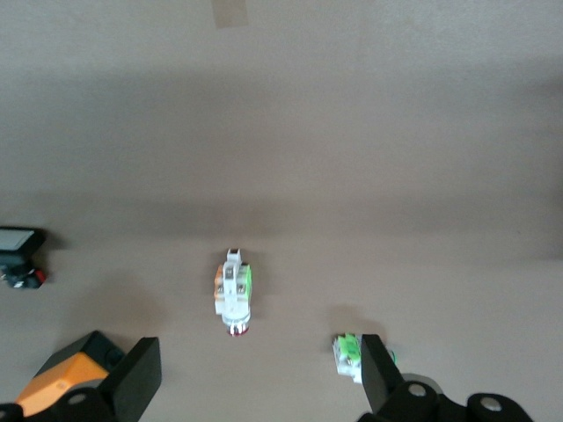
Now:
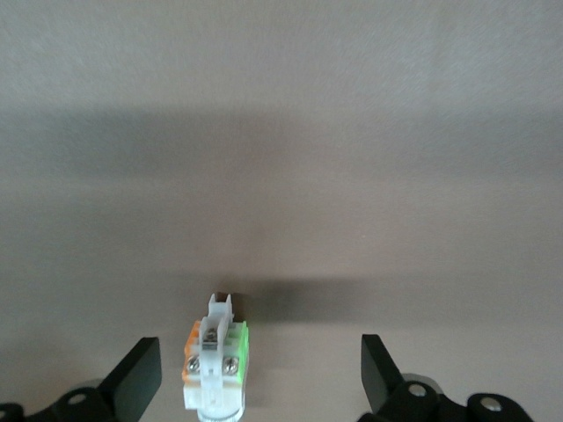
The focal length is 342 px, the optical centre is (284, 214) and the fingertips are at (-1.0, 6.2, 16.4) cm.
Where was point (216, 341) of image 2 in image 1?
[233, 275]
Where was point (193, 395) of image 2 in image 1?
[221, 305]
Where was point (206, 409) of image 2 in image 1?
[228, 313]
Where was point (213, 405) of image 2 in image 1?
[232, 311]
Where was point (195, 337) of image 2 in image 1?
[220, 273]
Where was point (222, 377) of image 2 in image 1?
[236, 295]
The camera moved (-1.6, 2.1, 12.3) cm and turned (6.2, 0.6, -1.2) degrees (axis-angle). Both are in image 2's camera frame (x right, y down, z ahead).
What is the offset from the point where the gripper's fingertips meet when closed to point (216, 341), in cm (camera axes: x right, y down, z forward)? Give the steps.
In image 1: (233, 275)
Lens distortion: small
Corrected for the turn = (233, 275) rotated by (-6.2, -0.6, 1.2) degrees = (226, 313)
Parallax in y = 313 − 341 = -28 px
Pixels from centre = 313 − 214 = 99 px
Depth = (focal length × move down − pixels from centre × move ahead) ÷ parallax = (342 × 2.1 − 99 × 12.3) ÷ (-28) = (718.2 − 1217.7) ÷ (-28) = -499.5 ÷ (-28) = 17.8 cm
Right of the camera = (x − centre x) × depth ÷ focal length = (216 − 284) × 17.8 ÷ 342 = -3.5 cm
Down from the camera = (y − centre y) × depth ÷ focal length = (341 − 214) × 17.8 ÷ 342 = 6.6 cm
From the fingertips = (right, down, depth) − fingertips = (-3.5, 6.6, 17.8) − (-1.0, 6.2, 16.4) = (-2.5, 0.4, 1.4) cm
Would the fingertips close on that exact spot? maybe
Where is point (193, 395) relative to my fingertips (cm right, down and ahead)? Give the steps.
In image 1: (221, 305)
Lens distortion: small
Corrected for the turn = (221, 305) rotated by (-6.2, -0.6, 1.2) degrees = (213, 345)
Parallax in y = 345 − 395 = -50 px
Pixels from centre = 345 − 214 = 131 px
Depth = (focal length × move down − pixels from centre × move ahead) ÷ parallax = (342 × 2.1 − 131 × 12.3) ÷ (-50) = (718.2 − 1611.3) ÷ (-50) = -893.1 ÷ (-50) = 17.9 cm
Right of the camera = (x − centre x) × depth ÷ focal length = (193 − 284) × 17.9 ÷ 342 = -4.8 cm
Down from the camera = (y − centre y) × depth ÷ focal length = (395 − 214) × 17.9 ÷ 342 = 9.5 cm
From the fingertips = (right, down, depth) − fingertips = (-4.8, 9.5, 17.9) − (-1.0, 6.2, 16.4) = (-3.8, 3.3, 1.5) cm
Would the fingertips close on that exact spot? no
